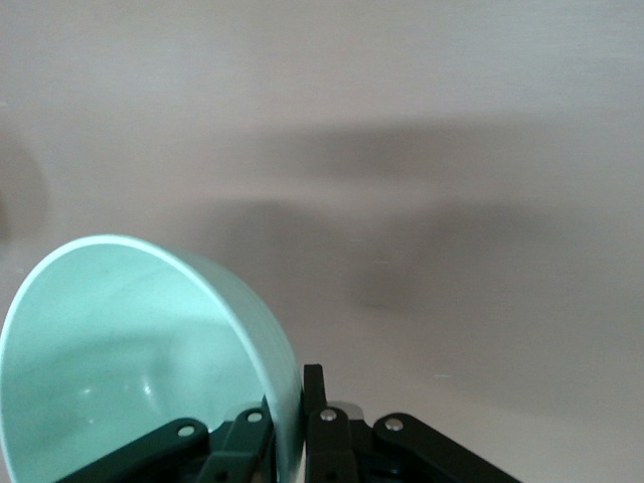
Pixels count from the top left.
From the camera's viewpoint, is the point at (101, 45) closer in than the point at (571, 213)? no
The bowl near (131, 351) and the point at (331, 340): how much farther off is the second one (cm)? 10.6
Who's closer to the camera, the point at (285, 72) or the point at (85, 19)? point at (285, 72)
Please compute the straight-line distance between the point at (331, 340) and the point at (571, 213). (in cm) 17.9
